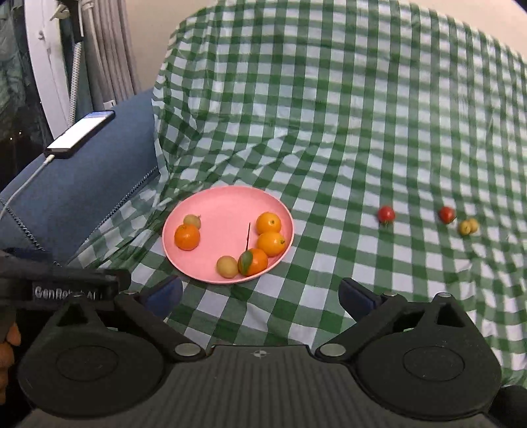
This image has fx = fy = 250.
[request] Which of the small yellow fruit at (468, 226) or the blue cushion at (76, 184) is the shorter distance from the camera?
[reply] The blue cushion.
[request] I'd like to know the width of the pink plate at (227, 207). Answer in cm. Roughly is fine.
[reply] 20 cm.
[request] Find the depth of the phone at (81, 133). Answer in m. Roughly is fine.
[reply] 0.33 m.
